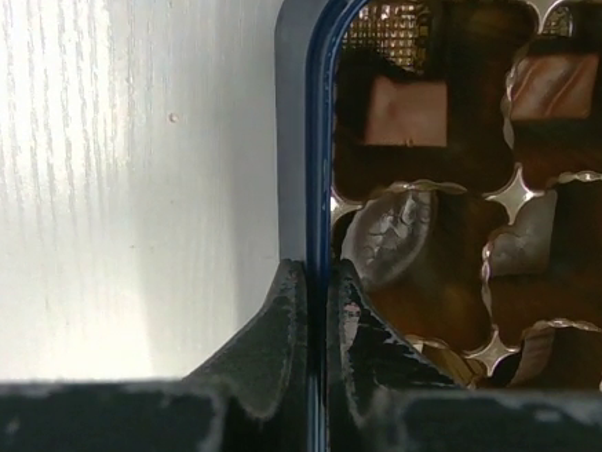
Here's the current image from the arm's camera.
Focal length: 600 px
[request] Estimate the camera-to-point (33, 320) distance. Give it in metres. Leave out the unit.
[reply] 0.179
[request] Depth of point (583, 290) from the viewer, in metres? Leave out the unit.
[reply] 0.169
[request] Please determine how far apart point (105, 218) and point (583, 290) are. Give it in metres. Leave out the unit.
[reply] 0.138
